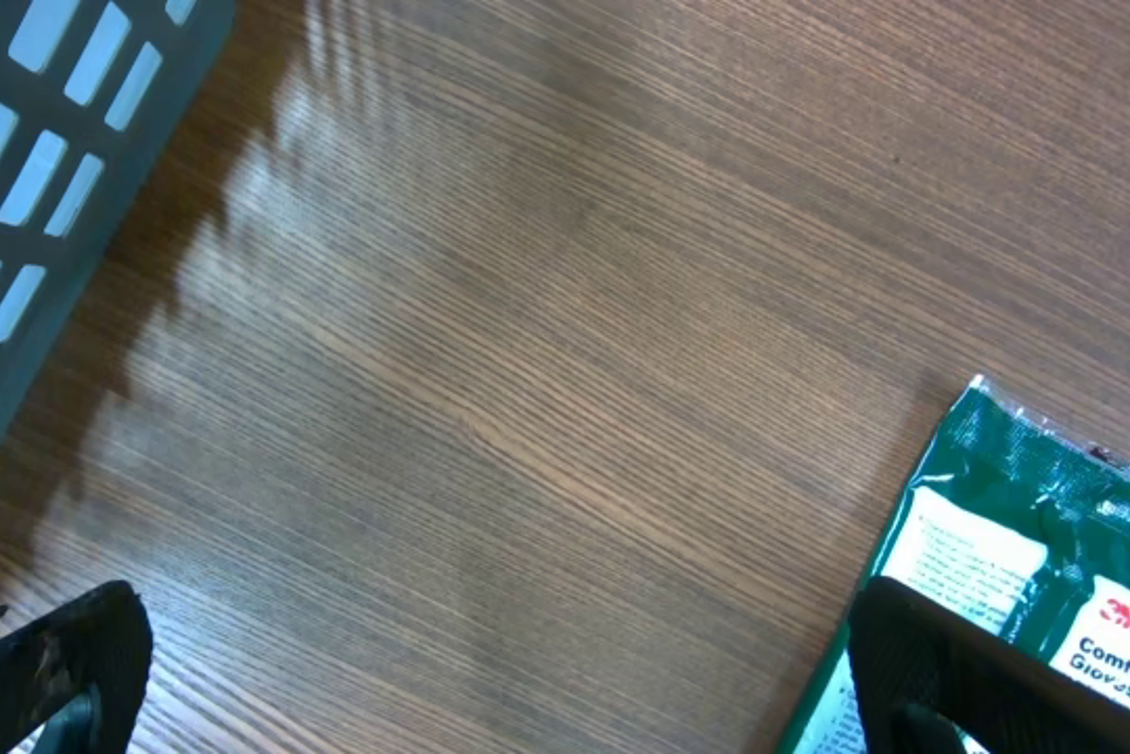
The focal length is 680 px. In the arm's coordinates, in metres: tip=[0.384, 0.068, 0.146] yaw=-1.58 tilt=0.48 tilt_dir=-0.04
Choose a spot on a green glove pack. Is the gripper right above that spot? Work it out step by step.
Green glove pack: pixel (1026, 541)
Where the gripper would land: (495, 478)
Offset right in the picture ~ 0.196 m
Offset up in the picture ~ -0.020 m
Picture right, in the arm's axes = (cos(yaw), sin(yaw)) = (cos(-1.58), sin(-1.58)) = (-0.009, -1.000)
Picture up, in the arm's axes = (-sin(yaw), cos(yaw)) = (1.000, -0.009)
Move = offset right * picture right + offset up * picture up = 0.196 * (-0.009, -1.000) + (-0.020) * (1.000, -0.009) = (-0.022, -0.196) m
New position = tip + move = (0.384, 0.068) + (-0.022, -0.196) = (0.362, -0.128) m
Length of the move = sqrt((-0.022)**2 + (-0.196)**2) = 0.197 m
Lined up (within 0.02 m)? 0.197 >= 0.02, so no
